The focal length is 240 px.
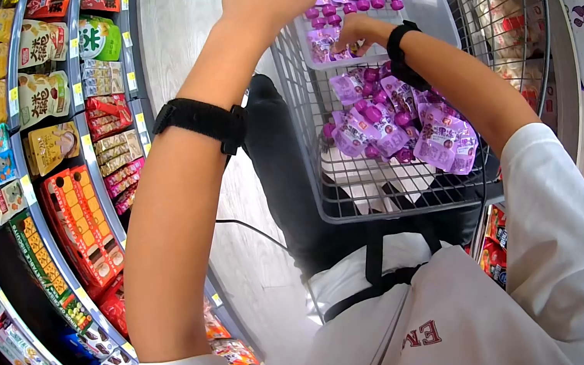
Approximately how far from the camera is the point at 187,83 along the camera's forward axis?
15.2 centimetres

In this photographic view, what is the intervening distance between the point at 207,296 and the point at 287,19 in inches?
56.81

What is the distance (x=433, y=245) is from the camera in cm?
41.2

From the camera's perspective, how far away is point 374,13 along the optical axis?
44.3cm

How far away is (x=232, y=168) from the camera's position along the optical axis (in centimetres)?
107.9

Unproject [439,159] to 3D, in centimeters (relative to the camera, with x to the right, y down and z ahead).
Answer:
(25.2, -4.0, 35.0)

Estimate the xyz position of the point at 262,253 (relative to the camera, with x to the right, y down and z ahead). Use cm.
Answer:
(-16.6, 40.1, 129.5)

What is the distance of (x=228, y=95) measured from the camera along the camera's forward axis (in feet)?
0.49

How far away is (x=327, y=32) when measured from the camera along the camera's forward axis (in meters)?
0.44

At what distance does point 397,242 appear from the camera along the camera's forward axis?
1.391 ft

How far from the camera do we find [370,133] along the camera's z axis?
1.421ft

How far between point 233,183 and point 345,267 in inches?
31.58

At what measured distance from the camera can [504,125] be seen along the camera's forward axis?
15.2 centimetres

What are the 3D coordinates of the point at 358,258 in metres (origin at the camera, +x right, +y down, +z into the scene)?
(0.127, 0.146, 0.427)
